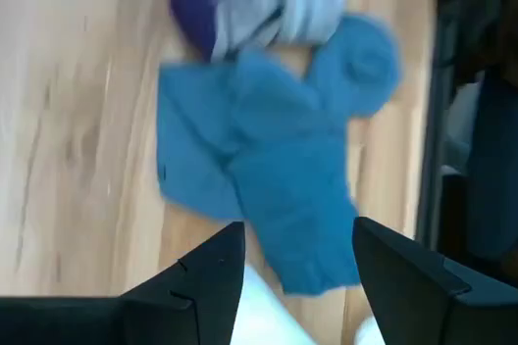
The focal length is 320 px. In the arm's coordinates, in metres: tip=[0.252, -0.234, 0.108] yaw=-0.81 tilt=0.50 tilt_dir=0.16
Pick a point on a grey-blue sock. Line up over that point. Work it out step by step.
Grey-blue sock: pixel (284, 197)
Going straight down, the gripper lands at: (241, 218)
Error right in the picture ≈ 0.022 m
Error up in the picture ≈ 0.013 m
Picture right, in the arm's axes = (cos(yaw), sin(yaw)) = (cos(-0.81), sin(-0.81)) = (0.689, -0.724)
Picture up, in the arm's axes = (-sin(yaw), cos(yaw)) = (0.724, 0.689)
Move = error right × picture right + error up × picture up = 0.022 × (0.689, -0.724) + 0.013 × (0.724, 0.689) = (0.025, -0.007) m
Target = tip + move = (0.252, -0.234) + (0.025, -0.007) = (0.277, -0.241) m
Distance to move = √(0.025² + (-0.007)²) = 0.026 m
Lined up to begin with (within 0.02 m)? 0.026 ≥ 0.02, so no
